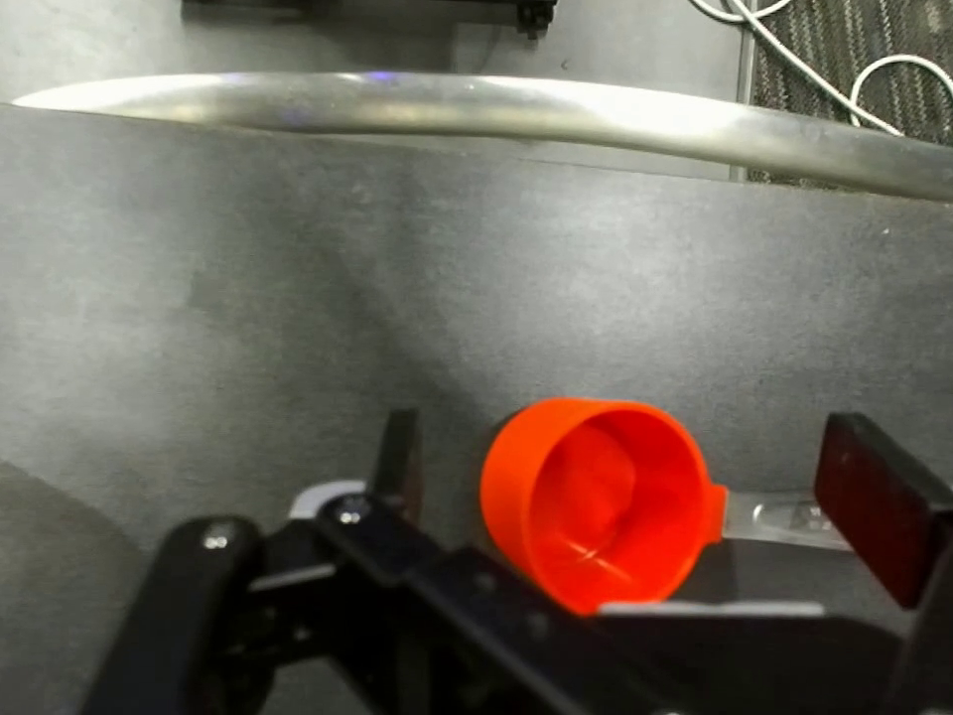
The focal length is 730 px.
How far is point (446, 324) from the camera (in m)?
0.217
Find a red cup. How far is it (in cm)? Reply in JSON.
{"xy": [601, 498], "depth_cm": 21.4}
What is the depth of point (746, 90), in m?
1.101
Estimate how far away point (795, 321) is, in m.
0.223
